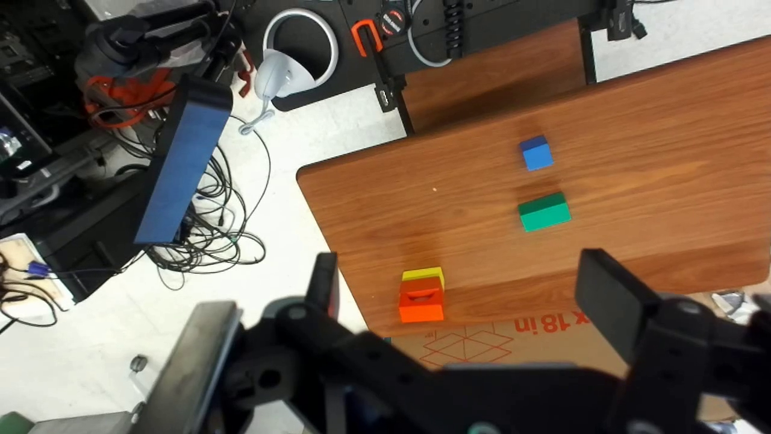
How wide is the orange-red slab from the gripper's point of view? Use millimetres. Reply in plain English.
It measures about 67 mm.

quick check: the orange-red slab or the green block closer to cam? Reply in plain English.
The green block, I think.

